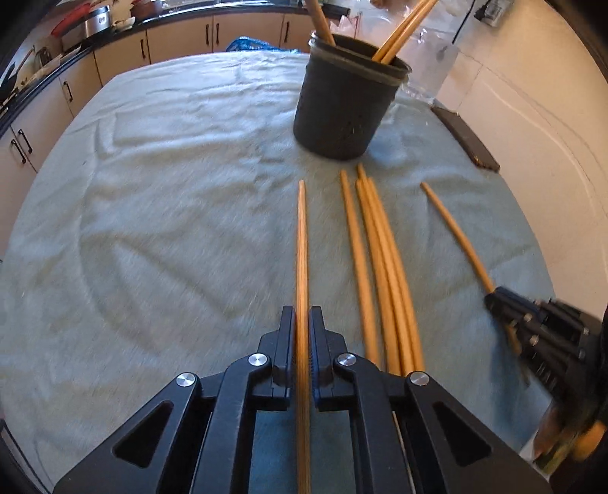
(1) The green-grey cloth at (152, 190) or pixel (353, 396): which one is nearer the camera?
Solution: Pixel (353, 396).
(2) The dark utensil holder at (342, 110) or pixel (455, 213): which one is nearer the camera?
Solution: The dark utensil holder at (342, 110).
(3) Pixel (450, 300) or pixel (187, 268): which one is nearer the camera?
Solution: Pixel (187, 268).
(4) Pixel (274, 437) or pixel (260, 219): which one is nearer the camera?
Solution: Pixel (274, 437).
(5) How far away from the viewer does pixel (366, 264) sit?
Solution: Approx. 15.4 centimeters.
